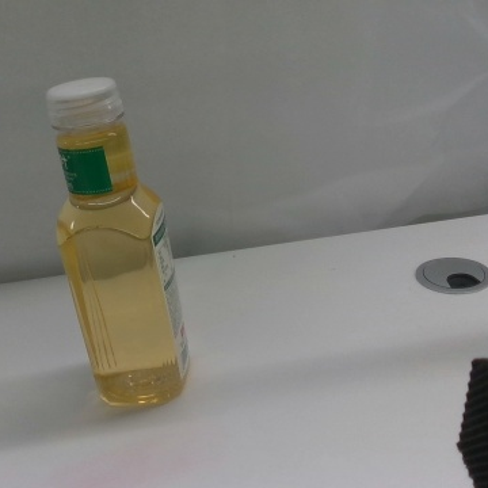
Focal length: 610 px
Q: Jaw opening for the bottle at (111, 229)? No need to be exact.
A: 6 cm, roughly.
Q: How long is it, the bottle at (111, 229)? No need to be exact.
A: I'd guess 20 cm.
